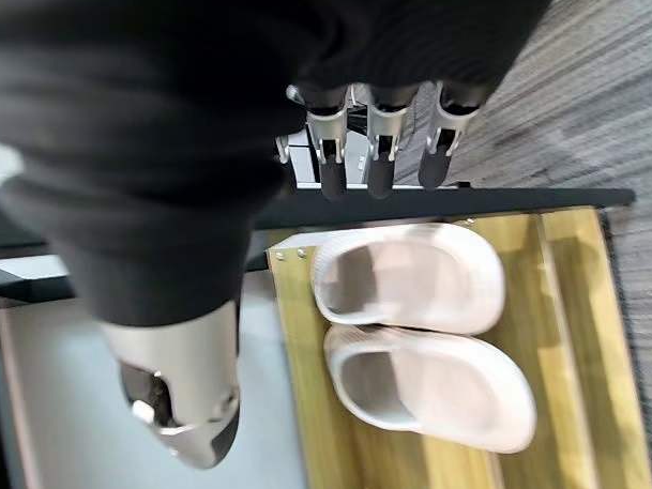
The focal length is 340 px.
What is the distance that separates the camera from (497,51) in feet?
0.238

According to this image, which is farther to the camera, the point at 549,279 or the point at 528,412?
the point at 549,279

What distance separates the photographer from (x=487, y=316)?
23.1 centimetres

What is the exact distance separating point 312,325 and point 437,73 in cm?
34.6

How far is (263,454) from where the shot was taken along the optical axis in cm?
37.2

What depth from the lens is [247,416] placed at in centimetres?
36.9

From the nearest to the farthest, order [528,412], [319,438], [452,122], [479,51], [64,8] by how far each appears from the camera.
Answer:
[64,8] < [479,51] < [452,122] < [528,412] < [319,438]

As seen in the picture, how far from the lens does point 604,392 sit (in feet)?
1.498

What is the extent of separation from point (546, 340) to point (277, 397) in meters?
0.312

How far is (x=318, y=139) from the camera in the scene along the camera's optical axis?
0.142m

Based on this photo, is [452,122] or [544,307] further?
[544,307]

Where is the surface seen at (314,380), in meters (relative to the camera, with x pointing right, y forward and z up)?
(-0.014, 0.384, -0.160)

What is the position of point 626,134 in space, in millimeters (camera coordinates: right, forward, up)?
(438, 504, 160)

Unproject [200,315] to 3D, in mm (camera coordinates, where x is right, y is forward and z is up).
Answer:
(-20, 51, -11)

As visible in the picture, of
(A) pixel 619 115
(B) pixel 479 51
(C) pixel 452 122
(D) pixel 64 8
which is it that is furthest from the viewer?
(A) pixel 619 115

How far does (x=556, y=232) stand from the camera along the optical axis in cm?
50.0

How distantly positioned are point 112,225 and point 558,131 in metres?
0.697

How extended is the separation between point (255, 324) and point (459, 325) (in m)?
0.236

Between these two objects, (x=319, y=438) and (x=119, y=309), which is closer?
(x=119, y=309)

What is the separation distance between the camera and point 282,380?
1.281ft

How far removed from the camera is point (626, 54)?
496 mm

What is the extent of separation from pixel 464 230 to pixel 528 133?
0.480 m

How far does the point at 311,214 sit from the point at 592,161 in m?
0.559
